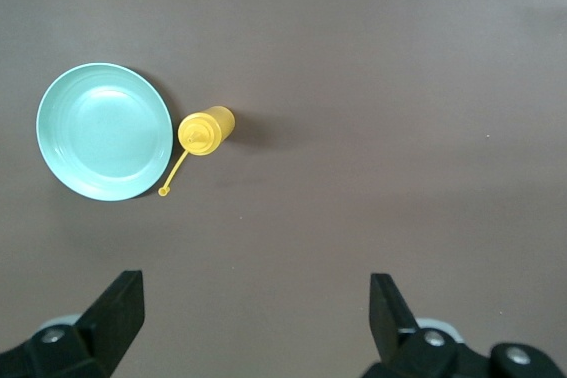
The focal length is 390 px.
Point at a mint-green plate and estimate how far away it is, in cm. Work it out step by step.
Location: (103, 132)
Edges: (105, 63), (105, 200)
Apparent size = 200 − 63 = 137 px
True size ≈ 19.8 cm
Depth = focal length × true size / apparent size = 390 × 19.8 / 137 = 56.4 cm
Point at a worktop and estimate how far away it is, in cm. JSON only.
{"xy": [413, 49], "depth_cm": 53.9}
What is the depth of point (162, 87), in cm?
56.0
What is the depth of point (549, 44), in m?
0.53
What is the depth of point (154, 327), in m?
0.63
